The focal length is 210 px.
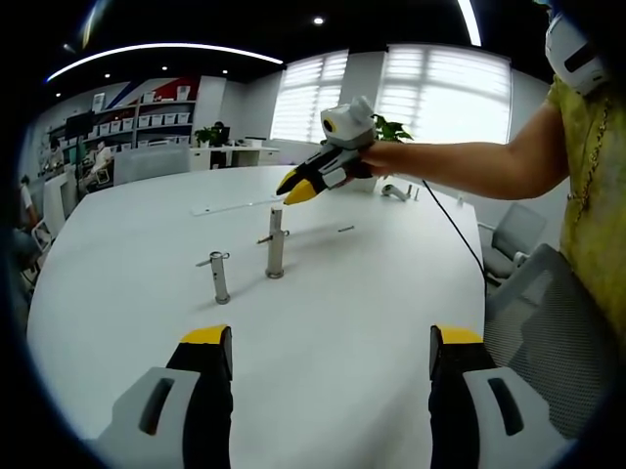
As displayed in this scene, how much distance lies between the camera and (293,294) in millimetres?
250

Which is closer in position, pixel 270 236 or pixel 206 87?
pixel 270 236

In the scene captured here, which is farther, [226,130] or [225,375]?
[226,130]

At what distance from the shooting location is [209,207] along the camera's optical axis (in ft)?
1.49

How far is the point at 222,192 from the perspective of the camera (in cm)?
57.6

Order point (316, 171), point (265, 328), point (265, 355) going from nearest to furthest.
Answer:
1. point (265, 355)
2. point (265, 328)
3. point (316, 171)

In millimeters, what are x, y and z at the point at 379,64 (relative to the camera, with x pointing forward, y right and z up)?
(2051, 705, 2401)

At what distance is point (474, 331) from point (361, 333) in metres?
0.17

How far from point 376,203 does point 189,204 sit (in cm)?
62.9

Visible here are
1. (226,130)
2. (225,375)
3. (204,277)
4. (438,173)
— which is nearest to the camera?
(225,375)

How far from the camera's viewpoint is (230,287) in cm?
23.6

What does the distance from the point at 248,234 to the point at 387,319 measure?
0.28m

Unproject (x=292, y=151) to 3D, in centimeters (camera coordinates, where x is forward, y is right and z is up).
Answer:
(348.7, -63.8, 156.4)

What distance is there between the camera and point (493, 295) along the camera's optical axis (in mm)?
284

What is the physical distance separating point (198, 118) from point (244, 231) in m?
5.13

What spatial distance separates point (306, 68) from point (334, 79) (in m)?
0.84

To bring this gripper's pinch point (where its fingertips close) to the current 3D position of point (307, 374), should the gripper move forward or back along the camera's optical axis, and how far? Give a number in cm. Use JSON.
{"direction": "forward", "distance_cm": 3.9}

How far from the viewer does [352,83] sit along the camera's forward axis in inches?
94.40

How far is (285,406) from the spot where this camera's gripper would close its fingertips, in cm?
8.6

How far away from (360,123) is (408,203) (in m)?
0.69

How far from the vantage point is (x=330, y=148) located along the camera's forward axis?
1.079 ft

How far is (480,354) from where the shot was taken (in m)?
0.06

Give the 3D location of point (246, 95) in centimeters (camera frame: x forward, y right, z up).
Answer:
(414.9, -212.3, 373.7)

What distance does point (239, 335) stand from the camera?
177 millimetres

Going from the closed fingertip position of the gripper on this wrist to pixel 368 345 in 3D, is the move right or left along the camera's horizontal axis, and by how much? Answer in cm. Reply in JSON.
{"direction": "right", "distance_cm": 3.9}

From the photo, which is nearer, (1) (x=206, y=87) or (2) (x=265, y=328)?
(2) (x=265, y=328)

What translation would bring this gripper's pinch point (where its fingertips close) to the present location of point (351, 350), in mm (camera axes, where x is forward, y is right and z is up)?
(71, 20, -56)
